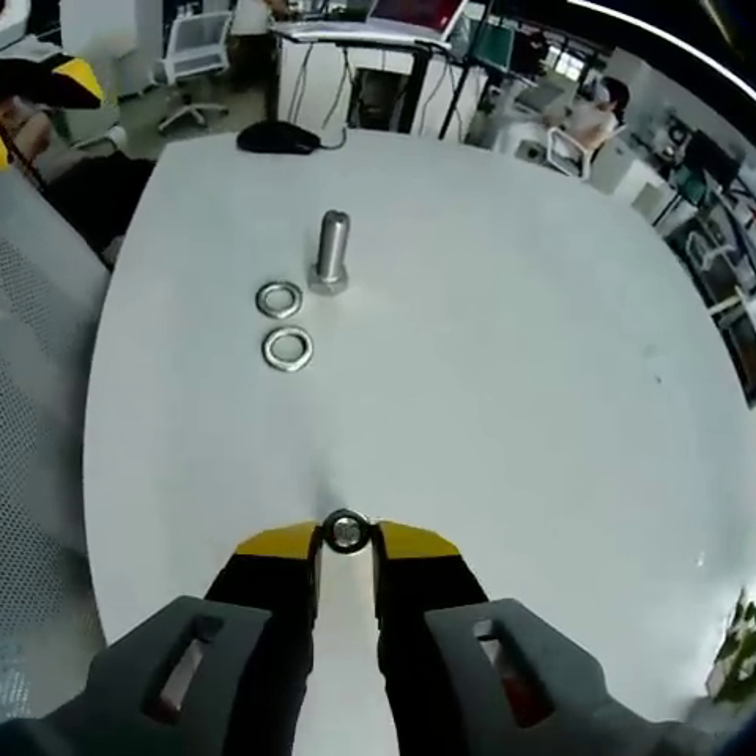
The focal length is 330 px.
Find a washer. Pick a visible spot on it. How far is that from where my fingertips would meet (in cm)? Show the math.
Where the fingertips would meet: at (364, 507), depth ≈ 12.8 cm
Washer: at (273, 287), depth ≈ 25.0 cm
Ahead = object depth - fingertip depth = 25.0 - 12.8 = 12.2 cm
Right of the fingertips ≈ -6.1 cm
Down from the fingertips ≈ -12.2 cm
Total distance = sqrt(ahead^2 + right^2 + down^2) = sqrt(12.2^2 + (-6.1)^2 + (-12.2)^2) = 18.3 cm
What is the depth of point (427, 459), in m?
0.204
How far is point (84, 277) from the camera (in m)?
0.223
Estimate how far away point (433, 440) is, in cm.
21.0
